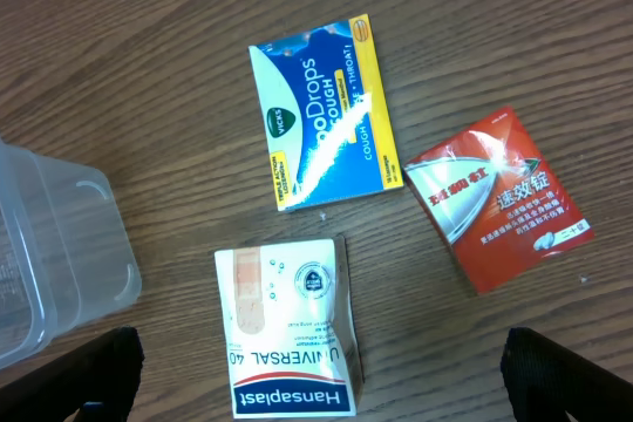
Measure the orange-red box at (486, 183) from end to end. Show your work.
Physical span ≈ 8.6 cm
Edge pixels: (457, 134), (535, 264)
Apparent span = √((535 − 457)² + (264 − 134)²) = 152 px
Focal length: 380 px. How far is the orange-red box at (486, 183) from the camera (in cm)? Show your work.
Distance from the camera = focal length × physical span / apparent span = 380 × 8.6 / 152 = 21.5 cm
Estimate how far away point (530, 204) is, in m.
0.21
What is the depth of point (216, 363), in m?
0.28
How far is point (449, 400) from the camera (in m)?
0.25
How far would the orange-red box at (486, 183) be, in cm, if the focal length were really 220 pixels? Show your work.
Distance from the camera = focal length × physical span / apparent span = 220 × 8.6 / 152 = 12.4 cm
